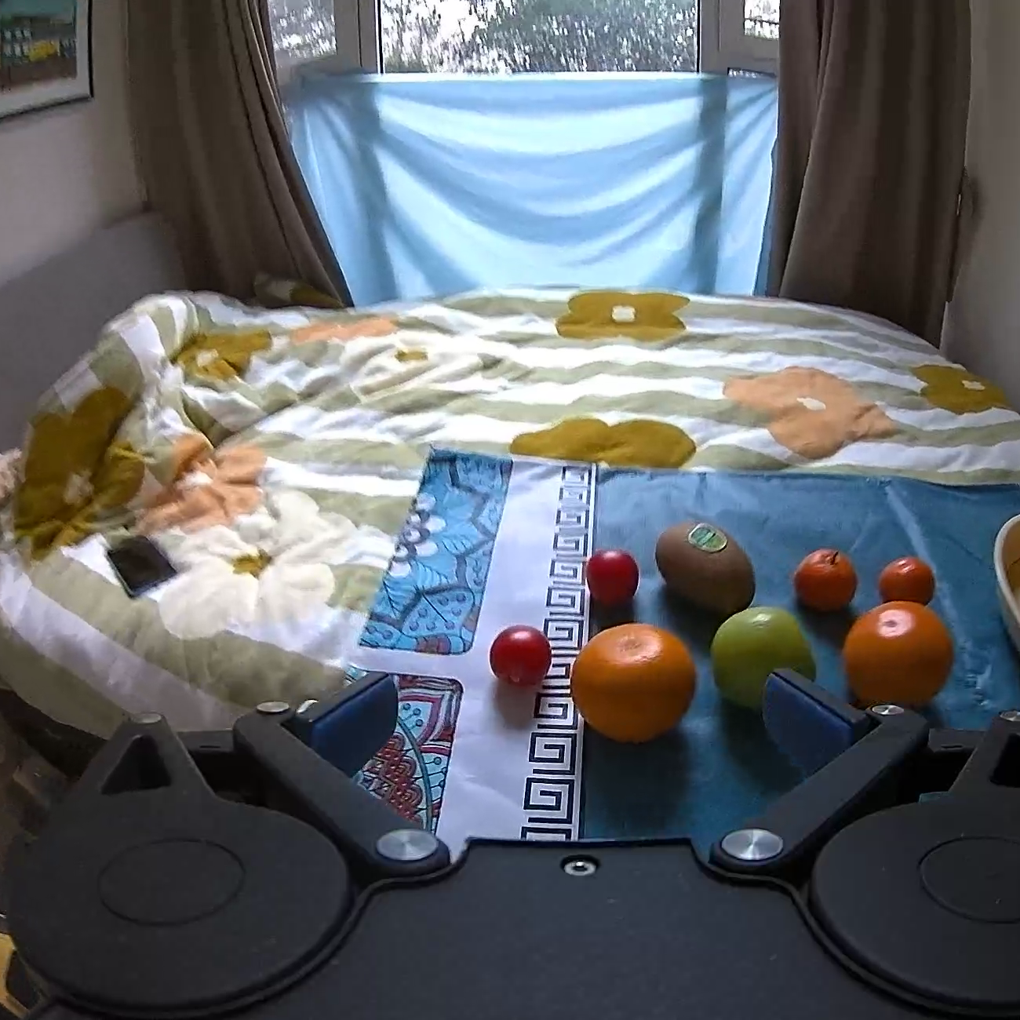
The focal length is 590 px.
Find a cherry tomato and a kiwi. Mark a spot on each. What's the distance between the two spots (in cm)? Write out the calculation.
Cherry tomato: pixel (522, 650), depth ≈ 28.8 cm
Kiwi: pixel (701, 561), depth ≈ 32.1 cm
Difference in the image plane ≈ 10.5 cm
Depth difference = 32.1 − 28.8 = 3.3 cm
Total distance = √(difference in the image plane² + depth difference²) = √(10.5² + 3.3²) = 11.0 cm
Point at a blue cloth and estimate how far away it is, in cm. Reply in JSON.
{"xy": [443, 185], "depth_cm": 135.0}
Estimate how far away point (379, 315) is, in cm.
118.0
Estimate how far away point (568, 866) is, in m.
0.062
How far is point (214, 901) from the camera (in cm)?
4.4
